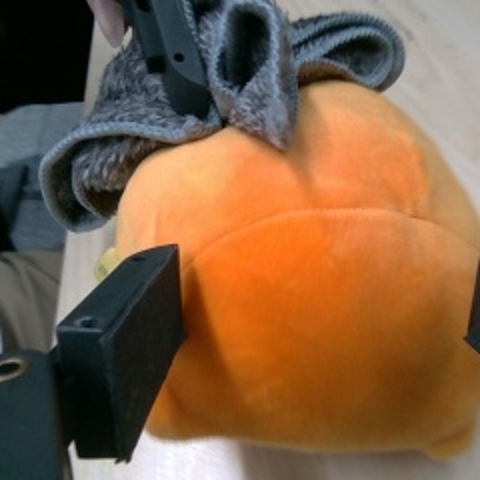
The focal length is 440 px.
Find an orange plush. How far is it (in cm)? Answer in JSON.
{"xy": [323, 229], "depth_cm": 11.1}
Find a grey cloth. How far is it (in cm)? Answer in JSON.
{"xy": [267, 55], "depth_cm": 12.5}
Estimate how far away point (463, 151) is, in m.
0.256
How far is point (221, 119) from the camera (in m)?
0.128
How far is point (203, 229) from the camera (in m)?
0.116
